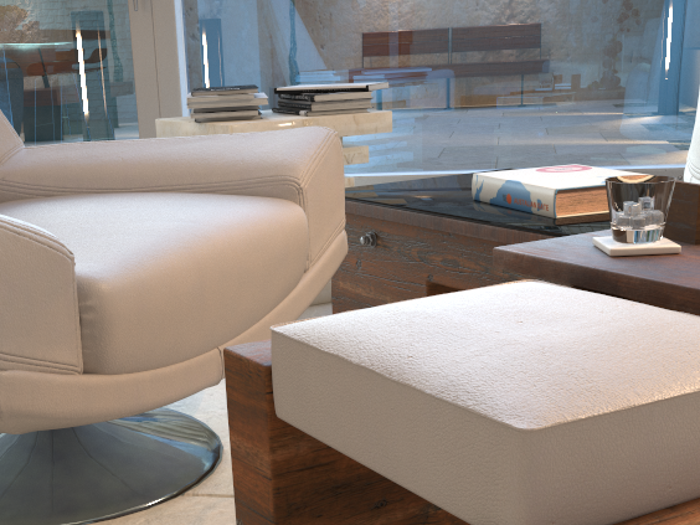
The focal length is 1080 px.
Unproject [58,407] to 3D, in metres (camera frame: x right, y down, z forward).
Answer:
(-0.36, 0.18, 1.31)

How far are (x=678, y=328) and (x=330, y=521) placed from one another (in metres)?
0.44

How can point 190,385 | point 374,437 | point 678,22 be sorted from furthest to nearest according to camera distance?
1. point 678,22
2. point 190,385
3. point 374,437

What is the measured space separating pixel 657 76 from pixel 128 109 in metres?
1.88

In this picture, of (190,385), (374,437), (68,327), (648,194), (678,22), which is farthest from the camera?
(678,22)

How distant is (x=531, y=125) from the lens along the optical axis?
3.93 metres

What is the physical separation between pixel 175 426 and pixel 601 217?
88cm

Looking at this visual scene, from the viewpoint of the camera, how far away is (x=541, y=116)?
391 centimetres

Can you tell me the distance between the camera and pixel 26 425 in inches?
50.9

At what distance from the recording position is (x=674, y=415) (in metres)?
0.86

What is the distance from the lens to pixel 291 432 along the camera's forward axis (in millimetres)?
1156

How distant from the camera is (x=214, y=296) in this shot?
5.26 ft

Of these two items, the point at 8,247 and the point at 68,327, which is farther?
the point at 68,327

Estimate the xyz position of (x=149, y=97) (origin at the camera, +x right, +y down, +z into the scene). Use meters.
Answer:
(-0.74, -0.60, 4.03)

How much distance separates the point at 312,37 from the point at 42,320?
283 cm

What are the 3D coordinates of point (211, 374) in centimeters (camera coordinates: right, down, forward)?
(-21, 17, 164)

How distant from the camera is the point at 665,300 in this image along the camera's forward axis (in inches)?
52.3

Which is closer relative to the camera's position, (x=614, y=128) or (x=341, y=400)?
(x=341, y=400)

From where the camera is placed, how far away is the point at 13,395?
1.23 metres

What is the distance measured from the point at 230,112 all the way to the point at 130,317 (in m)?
1.55

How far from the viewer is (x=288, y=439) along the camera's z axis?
1155 mm

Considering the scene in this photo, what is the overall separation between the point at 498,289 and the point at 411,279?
4.02ft
